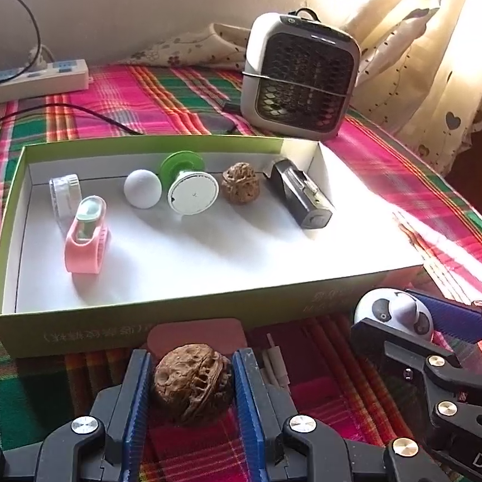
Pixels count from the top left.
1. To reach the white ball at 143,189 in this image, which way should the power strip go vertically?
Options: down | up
down
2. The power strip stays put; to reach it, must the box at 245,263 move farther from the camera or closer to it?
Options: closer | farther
farther
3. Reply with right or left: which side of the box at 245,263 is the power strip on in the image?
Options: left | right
left
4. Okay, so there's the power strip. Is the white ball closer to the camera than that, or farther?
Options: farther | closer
closer
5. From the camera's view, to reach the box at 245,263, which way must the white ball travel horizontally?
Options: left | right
right
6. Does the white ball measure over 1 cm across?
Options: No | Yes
Yes
